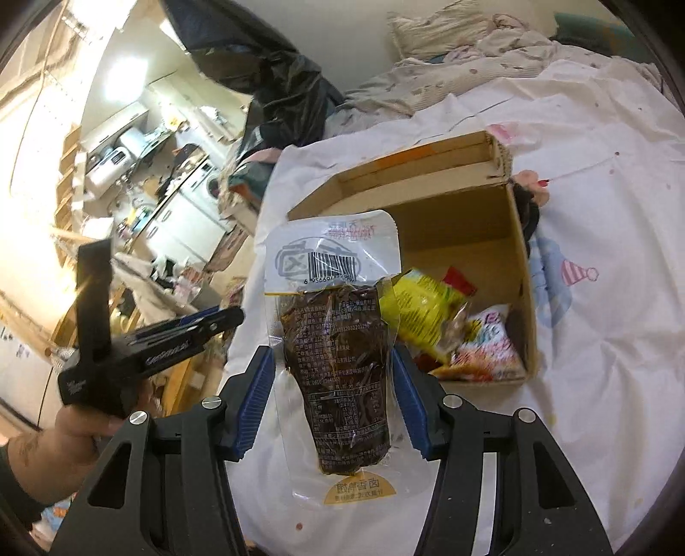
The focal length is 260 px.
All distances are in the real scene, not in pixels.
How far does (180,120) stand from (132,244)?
5.283 feet

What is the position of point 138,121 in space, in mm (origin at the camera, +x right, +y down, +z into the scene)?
(-2350, -1986, 2072)

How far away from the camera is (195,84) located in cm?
238.6

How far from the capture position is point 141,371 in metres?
0.13

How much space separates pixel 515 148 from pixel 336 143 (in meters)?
0.51

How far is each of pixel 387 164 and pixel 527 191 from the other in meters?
0.23

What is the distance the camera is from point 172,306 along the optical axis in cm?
141.0

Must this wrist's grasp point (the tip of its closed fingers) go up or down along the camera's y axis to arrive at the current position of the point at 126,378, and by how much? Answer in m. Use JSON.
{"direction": "down", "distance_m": 0.022}

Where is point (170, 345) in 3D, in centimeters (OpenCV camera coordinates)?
(-10.6, 4.0, 14.7)

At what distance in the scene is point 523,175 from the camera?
0.32 m

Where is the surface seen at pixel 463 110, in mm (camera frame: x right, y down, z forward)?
(358, -473, 536)

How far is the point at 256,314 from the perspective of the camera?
1.734 feet

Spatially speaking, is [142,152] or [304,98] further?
[142,152]

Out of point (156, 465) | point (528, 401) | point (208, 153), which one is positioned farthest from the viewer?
point (208, 153)

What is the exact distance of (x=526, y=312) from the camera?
186 mm

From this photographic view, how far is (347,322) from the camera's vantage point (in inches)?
4.75

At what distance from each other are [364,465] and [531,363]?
0.473 feet

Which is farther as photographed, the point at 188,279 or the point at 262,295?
the point at 188,279

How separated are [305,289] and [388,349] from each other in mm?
51

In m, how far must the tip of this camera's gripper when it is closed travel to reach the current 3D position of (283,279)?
0.05

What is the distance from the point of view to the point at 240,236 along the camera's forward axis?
2.52 meters

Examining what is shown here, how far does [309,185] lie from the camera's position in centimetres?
64.1

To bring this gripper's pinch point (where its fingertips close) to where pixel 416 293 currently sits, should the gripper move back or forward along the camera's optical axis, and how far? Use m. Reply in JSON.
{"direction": "forward", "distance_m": 0.115}

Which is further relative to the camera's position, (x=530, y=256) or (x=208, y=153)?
(x=208, y=153)

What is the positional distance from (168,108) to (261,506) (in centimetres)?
356.0

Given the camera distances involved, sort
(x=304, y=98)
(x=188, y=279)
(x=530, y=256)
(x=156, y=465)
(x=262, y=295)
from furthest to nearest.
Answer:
1. (x=188, y=279)
2. (x=304, y=98)
3. (x=262, y=295)
4. (x=530, y=256)
5. (x=156, y=465)

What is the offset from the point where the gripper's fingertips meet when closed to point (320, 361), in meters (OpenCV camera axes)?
(-0.006, -0.002, -0.013)
